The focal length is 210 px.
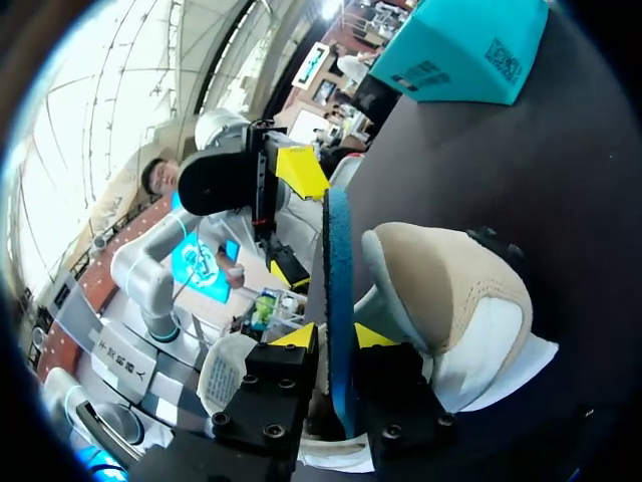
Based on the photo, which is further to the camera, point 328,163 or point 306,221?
point 328,163

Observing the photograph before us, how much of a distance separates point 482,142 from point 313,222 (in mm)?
795

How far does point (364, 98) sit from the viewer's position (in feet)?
4.063

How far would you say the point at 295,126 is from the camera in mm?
5914

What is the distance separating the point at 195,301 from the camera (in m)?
2.233

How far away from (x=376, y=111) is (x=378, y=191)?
4.125 ft

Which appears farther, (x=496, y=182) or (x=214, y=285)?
(x=214, y=285)

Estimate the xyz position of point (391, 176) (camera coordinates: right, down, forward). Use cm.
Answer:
(11.7, -14.6, 40.8)

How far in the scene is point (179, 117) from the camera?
141.44 inches

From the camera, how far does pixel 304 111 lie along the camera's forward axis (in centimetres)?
572.2

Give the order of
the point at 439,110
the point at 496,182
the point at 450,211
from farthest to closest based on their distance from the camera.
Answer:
the point at 439,110 → the point at 450,211 → the point at 496,182

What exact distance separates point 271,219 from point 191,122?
645.9 cm

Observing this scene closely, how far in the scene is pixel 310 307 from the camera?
1.917ft

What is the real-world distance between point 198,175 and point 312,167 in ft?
0.399

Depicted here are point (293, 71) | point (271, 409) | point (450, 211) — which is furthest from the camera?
point (293, 71)

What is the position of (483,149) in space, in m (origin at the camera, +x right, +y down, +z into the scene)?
(0.165, -0.109, 0.174)

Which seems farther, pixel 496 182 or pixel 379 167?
pixel 379 167

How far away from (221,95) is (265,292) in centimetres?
614.2

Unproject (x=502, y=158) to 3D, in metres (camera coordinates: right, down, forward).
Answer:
(0.163, -0.087, 0.145)

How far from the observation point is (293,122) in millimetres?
5957

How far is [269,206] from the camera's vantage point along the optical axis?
0.218m

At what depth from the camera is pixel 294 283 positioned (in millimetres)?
180

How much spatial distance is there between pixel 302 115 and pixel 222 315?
6.155 metres
